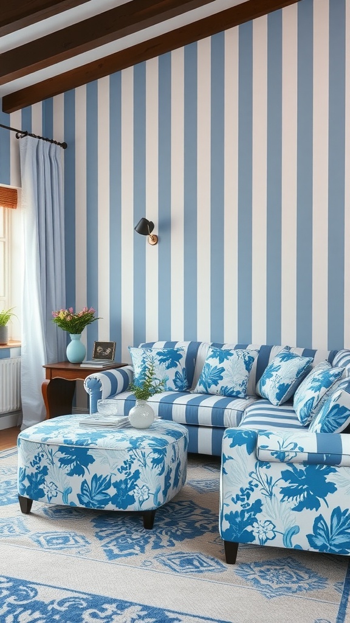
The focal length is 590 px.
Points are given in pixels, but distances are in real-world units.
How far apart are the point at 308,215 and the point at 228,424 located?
1.76 metres

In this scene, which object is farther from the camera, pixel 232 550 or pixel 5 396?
pixel 5 396

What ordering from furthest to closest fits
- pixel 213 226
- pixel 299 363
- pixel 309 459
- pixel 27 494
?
pixel 213 226, pixel 299 363, pixel 27 494, pixel 309 459

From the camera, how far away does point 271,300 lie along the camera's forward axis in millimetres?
4723

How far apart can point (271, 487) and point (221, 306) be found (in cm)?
251

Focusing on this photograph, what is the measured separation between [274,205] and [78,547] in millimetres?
3038

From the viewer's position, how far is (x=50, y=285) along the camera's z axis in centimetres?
537

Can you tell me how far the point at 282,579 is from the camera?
2461 mm

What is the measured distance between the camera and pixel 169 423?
3498mm

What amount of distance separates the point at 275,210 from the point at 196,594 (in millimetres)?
3152

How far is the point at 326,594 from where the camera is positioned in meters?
2.34

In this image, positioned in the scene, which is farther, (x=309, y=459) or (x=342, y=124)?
(x=342, y=124)

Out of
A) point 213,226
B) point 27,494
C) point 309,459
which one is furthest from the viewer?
point 213,226

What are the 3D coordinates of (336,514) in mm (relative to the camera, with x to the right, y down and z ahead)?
(678, 849, 2463)

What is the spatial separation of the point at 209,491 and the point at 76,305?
8.45ft

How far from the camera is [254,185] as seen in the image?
479 centimetres

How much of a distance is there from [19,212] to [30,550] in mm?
3488

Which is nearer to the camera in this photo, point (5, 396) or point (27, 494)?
point (27, 494)

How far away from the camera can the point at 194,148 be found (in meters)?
5.02

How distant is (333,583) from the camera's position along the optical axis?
2436mm

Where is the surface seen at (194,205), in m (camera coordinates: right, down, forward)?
(0.16, -0.91, 5.02)

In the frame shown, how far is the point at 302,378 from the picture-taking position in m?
4.00

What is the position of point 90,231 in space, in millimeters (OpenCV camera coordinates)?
(-786, -746, 5488)
